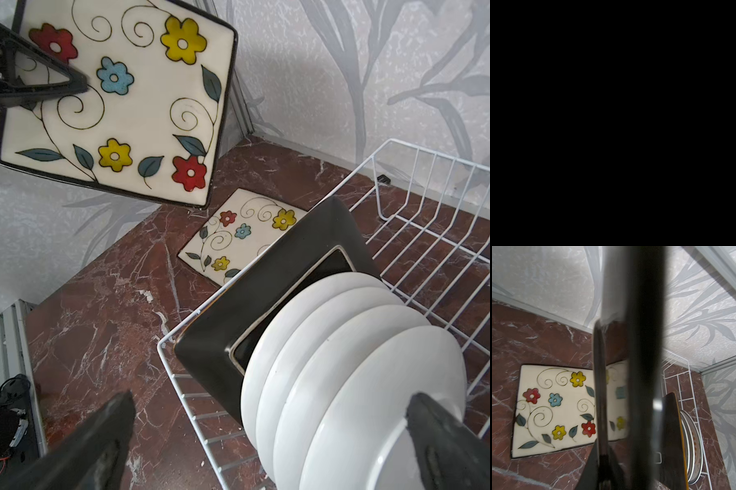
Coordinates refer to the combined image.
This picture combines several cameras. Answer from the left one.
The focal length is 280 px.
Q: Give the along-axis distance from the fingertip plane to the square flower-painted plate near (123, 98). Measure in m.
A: 0.284 meters more.
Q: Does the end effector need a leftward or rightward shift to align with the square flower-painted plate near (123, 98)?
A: The answer is left.
